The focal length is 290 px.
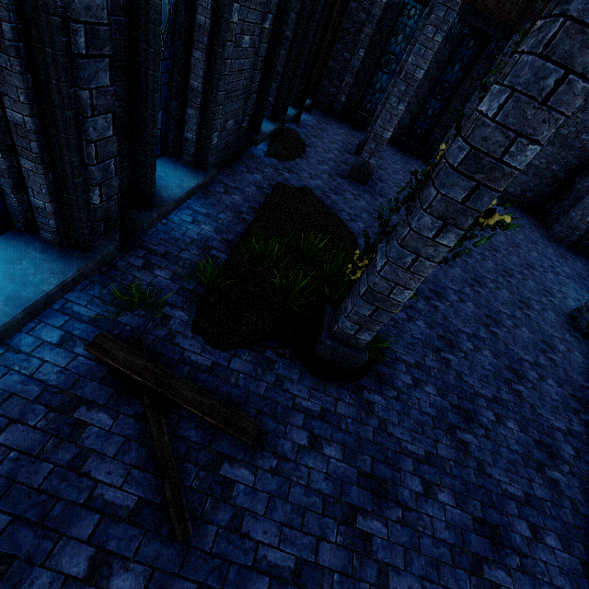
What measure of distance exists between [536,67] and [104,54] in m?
3.55

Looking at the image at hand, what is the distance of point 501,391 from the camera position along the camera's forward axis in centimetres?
524

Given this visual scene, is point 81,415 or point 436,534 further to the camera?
point 436,534

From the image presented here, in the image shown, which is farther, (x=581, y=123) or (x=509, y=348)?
(x=581, y=123)

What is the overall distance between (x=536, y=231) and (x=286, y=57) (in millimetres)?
13938

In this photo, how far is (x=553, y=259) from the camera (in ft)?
39.9

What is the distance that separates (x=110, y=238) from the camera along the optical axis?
3654 mm

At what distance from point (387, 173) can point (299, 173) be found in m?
5.19

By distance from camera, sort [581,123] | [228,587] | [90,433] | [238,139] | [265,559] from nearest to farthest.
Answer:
[228,587] → [265,559] → [90,433] → [238,139] → [581,123]

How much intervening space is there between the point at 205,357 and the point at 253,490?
1.56 m

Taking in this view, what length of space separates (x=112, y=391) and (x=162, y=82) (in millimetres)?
4418

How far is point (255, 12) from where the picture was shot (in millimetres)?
5445

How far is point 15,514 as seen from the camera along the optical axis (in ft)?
7.38

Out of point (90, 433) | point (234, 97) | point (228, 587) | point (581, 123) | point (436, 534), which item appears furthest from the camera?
point (581, 123)

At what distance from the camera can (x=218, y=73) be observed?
4566mm

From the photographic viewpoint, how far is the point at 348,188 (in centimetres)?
945

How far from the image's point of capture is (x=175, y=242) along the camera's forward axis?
194 inches

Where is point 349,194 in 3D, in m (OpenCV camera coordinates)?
(1.69, -3.09, 9.10)

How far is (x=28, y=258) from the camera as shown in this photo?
9.94ft

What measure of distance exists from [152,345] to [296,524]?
8.09ft

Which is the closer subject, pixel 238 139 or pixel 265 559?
pixel 265 559

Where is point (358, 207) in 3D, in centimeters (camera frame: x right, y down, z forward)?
(188, -256, 866)

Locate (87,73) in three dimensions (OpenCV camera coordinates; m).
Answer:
(-1.87, -2.01, 2.67)
